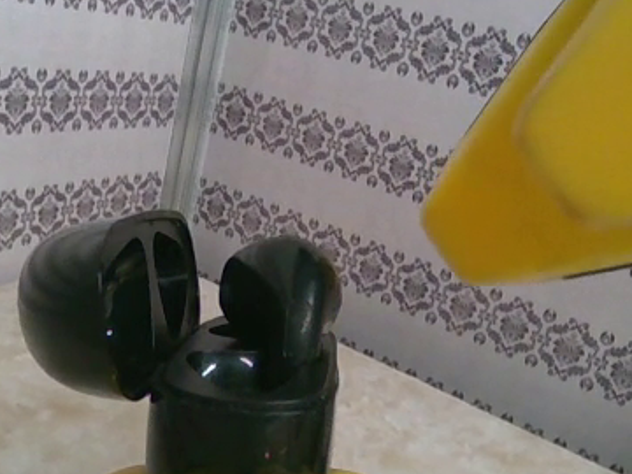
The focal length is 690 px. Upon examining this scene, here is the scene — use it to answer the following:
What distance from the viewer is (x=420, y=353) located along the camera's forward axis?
0.853 m

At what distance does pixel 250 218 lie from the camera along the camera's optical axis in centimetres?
93.8

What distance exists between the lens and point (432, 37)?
2.581ft

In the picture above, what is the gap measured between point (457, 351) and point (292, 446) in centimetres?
79.1

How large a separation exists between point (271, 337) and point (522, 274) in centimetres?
5.1

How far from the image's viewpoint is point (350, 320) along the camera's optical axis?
0.891m

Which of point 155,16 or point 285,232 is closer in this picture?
point 155,16

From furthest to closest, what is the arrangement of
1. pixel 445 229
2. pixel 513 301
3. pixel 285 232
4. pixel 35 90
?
pixel 285 232, pixel 513 301, pixel 35 90, pixel 445 229

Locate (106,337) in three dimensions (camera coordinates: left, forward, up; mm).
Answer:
(21, 67, -10)

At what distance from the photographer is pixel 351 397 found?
0.703 metres

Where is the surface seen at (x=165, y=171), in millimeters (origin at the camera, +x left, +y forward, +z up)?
(210, 951, 92)

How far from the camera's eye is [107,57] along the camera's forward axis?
0.786 m

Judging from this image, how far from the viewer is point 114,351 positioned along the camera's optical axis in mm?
68

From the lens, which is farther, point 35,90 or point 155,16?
point 155,16

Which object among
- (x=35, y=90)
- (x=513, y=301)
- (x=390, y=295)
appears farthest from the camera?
(x=390, y=295)

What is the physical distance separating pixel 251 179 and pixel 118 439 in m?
0.462

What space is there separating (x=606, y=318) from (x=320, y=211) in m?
0.345

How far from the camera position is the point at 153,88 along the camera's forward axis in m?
0.872

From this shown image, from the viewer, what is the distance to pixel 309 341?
83 mm

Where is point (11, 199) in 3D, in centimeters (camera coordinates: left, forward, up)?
(33.5, 72.9, 4.2)

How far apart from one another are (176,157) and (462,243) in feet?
2.843

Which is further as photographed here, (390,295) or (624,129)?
(390,295)

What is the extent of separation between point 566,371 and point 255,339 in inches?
29.84
